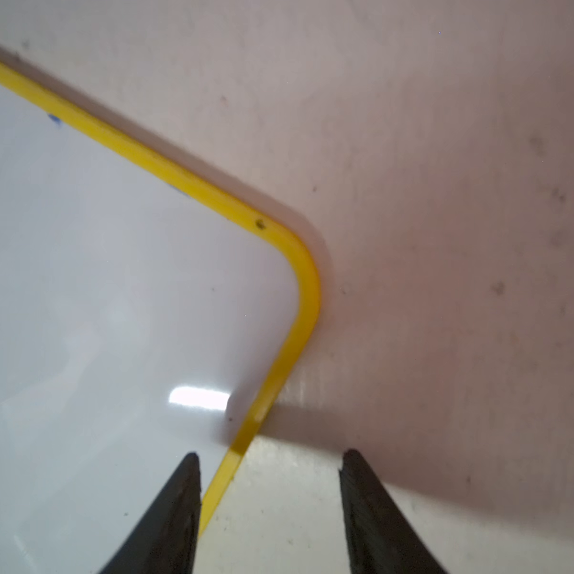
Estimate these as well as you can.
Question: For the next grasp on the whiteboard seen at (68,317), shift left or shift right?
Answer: Left.

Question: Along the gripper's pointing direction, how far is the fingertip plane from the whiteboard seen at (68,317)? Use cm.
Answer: Around 4.0 cm.

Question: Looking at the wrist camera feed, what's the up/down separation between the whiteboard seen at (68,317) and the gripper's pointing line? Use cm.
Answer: Up 2.4 cm.

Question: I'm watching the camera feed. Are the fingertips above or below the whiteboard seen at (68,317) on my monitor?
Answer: Below.

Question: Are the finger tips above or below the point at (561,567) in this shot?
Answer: Above.

